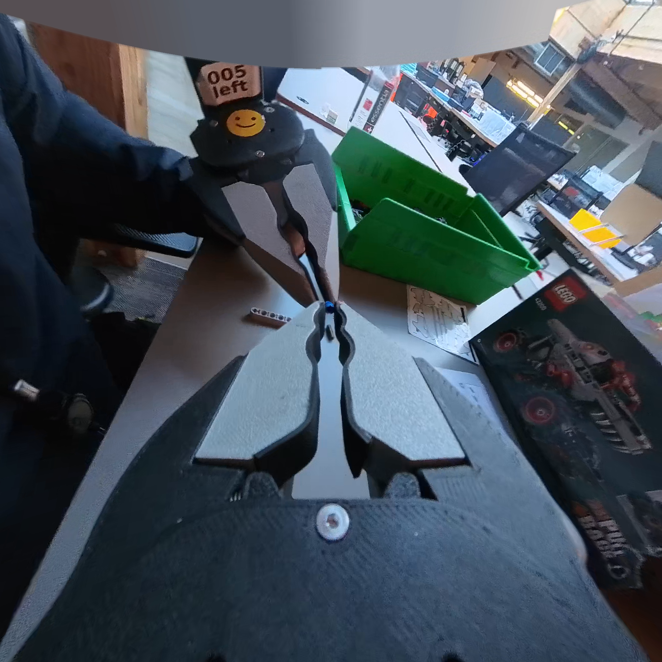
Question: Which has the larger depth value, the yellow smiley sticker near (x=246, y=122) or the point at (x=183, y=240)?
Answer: point at (x=183, y=240)

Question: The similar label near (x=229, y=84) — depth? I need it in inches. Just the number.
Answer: 7.0

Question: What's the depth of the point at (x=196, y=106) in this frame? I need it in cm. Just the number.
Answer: 219.9

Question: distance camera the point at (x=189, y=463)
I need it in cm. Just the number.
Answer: 6.3

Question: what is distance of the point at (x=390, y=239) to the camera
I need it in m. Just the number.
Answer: 0.335

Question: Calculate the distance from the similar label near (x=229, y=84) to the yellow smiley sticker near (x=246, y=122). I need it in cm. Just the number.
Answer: 2.1

